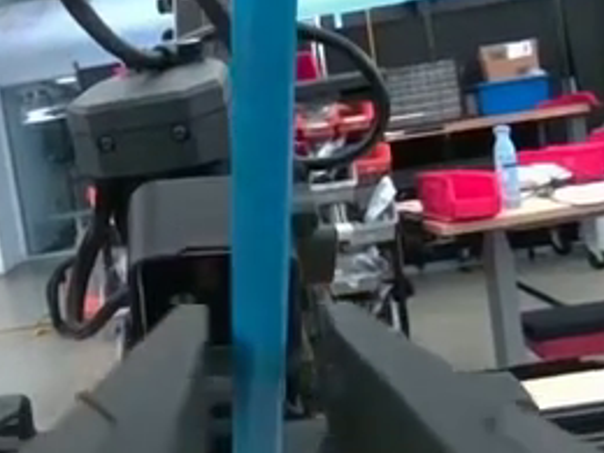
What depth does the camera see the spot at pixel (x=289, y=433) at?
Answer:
0.21 m
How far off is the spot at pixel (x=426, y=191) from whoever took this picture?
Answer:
2.36 m
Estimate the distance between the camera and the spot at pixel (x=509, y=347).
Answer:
2.63 m
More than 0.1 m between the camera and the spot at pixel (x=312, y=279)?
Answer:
Yes
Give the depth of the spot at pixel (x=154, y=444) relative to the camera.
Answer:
0.06 m
